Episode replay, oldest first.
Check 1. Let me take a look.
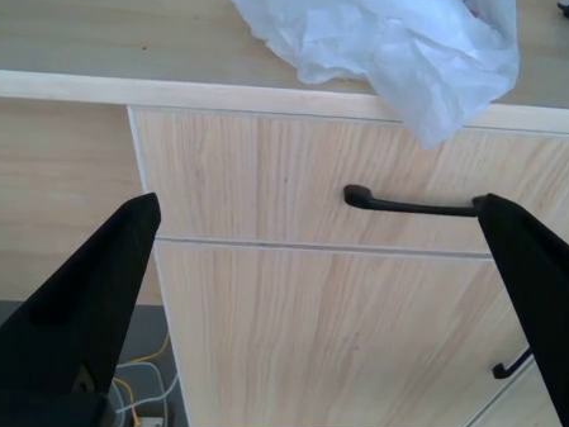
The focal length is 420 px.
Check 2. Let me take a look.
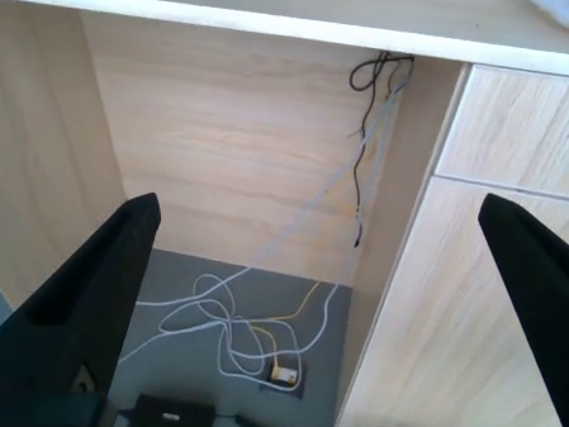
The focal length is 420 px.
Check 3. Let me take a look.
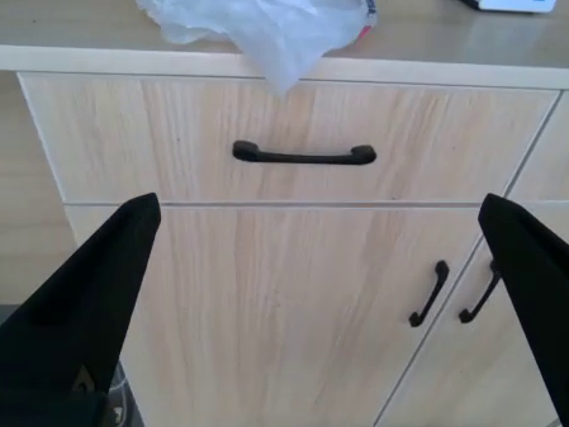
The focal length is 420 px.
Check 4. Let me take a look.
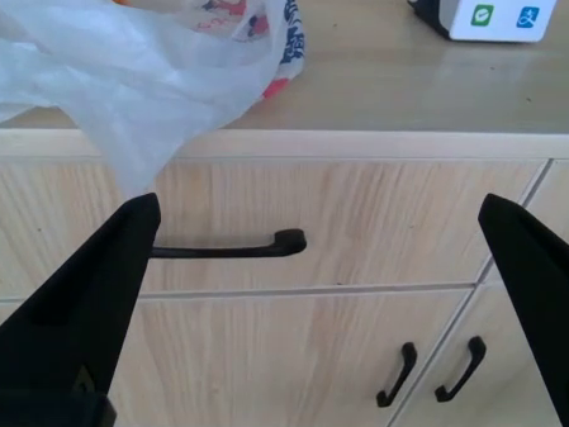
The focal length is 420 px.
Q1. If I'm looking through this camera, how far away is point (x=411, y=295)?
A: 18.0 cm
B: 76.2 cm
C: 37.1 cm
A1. C: 37.1 cm

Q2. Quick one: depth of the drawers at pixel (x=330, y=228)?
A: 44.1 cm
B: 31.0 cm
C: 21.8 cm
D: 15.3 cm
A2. B: 31.0 cm

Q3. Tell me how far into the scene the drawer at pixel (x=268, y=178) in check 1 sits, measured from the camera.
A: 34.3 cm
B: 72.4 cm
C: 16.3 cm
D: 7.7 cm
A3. A: 34.3 cm

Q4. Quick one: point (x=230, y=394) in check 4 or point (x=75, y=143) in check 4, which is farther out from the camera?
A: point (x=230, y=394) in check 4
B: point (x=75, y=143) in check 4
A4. A: point (x=230, y=394) in check 4

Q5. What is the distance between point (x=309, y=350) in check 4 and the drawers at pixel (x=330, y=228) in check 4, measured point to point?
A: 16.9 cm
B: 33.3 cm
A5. A: 16.9 cm

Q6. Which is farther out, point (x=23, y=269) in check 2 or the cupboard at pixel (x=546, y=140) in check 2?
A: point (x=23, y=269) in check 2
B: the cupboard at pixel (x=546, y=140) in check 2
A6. A: point (x=23, y=269) in check 2

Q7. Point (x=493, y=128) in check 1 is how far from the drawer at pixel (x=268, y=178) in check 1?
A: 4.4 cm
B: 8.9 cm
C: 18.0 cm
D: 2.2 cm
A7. C: 18.0 cm

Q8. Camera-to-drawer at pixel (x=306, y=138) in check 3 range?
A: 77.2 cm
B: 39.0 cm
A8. B: 39.0 cm

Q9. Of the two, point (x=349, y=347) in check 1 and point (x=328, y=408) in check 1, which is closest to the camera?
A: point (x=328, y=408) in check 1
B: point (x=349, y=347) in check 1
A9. B: point (x=349, y=347) in check 1

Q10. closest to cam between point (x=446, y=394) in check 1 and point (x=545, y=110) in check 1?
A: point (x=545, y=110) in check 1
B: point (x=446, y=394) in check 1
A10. A: point (x=545, y=110) in check 1

